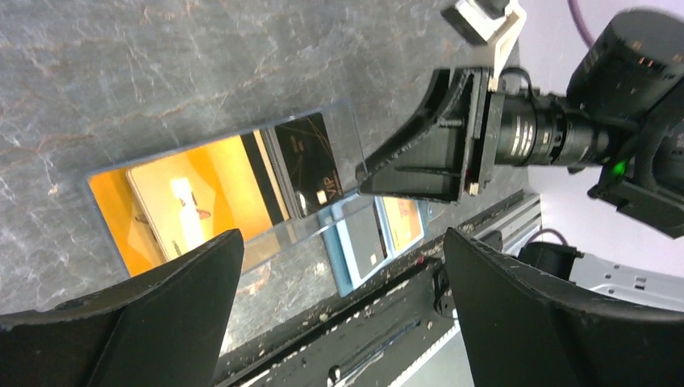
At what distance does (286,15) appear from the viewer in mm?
324

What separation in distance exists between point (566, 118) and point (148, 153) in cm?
31.1

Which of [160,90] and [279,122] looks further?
[279,122]

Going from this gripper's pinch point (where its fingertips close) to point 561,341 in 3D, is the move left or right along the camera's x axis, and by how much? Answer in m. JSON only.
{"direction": "right", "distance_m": 0.045}

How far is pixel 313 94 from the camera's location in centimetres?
34.7

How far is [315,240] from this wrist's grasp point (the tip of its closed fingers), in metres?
0.209

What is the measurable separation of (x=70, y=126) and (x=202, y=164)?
82mm

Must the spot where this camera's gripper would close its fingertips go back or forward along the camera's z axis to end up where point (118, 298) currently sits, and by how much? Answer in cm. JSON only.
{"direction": "back", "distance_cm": 7.2}

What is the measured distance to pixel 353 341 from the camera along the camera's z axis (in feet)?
1.285

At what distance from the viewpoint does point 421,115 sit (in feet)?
0.984

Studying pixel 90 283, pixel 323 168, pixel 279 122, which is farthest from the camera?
pixel 323 168

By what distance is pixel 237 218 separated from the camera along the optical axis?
283 mm

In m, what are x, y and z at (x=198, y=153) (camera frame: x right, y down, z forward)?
(-0.112, -0.031, 0.262)

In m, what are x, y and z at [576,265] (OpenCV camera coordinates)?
(0.283, 0.088, 0.430)

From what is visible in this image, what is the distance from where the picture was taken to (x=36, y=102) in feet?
0.688

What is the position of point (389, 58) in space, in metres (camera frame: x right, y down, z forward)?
(0.051, -0.165, 0.421)

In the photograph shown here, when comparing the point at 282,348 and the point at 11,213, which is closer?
the point at 11,213

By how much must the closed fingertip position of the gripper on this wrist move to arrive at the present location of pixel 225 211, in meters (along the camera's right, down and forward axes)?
(-0.094, -0.005, 0.126)

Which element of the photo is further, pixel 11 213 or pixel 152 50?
pixel 152 50

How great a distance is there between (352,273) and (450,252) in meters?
0.242

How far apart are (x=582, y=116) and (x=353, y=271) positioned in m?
0.248

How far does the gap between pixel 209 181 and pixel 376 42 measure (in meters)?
0.257

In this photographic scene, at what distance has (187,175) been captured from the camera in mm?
256

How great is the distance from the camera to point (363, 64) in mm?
392

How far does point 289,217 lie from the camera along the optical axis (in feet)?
1.066

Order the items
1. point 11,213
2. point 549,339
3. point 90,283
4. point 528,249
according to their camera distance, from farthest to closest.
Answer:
1. point 528,249
2. point 90,283
3. point 11,213
4. point 549,339

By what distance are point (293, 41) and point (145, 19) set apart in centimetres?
12.6
